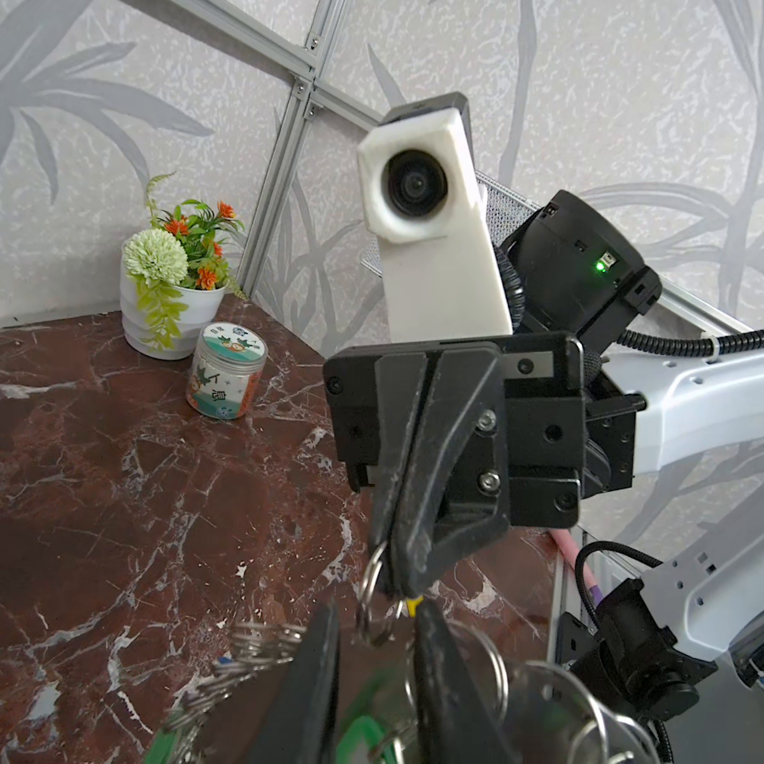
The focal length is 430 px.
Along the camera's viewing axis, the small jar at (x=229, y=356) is 0.508m out.
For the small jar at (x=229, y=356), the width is 0.080m.
